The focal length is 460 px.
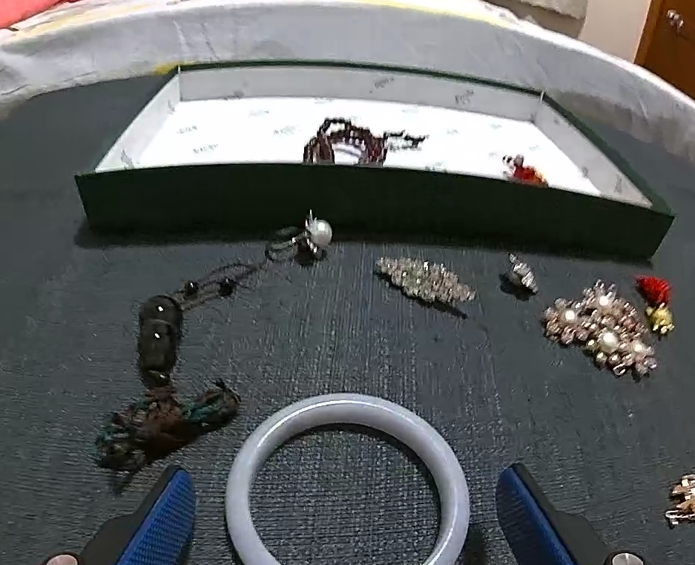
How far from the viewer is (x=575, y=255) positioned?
0.234 metres

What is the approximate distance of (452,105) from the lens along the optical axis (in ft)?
1.269

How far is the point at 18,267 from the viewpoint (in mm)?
187

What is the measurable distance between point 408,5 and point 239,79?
33.6cm

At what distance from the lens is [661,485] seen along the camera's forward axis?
5.08 inches

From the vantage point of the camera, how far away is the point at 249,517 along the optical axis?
0.352 feet

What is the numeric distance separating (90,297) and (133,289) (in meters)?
0.020

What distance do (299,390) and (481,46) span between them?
0.556m

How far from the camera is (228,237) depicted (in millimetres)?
211

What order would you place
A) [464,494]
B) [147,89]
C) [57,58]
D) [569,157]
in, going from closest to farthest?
1. [464,494]
2. [569,157]
3. [147,89]
4. [57,58]

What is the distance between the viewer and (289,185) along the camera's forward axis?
0.665 feet

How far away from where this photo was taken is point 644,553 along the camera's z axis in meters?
0.109

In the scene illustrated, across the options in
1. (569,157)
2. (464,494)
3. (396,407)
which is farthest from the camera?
(569,157)

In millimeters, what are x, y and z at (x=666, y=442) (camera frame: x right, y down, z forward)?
(130, 59, 144)

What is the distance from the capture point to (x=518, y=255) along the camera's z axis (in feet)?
0.737

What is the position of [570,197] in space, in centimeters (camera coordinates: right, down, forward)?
(11.4, -4.7, 21.5)

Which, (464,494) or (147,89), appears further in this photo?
(147,89)

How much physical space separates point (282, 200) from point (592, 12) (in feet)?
7.275

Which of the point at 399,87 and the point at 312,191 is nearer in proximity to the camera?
the point at 312,191

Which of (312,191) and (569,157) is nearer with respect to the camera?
(312,191)

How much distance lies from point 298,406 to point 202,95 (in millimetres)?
322

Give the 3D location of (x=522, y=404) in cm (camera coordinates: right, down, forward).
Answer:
(6.4, 4.3, 15.4)

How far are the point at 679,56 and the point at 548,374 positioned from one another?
8.283ft
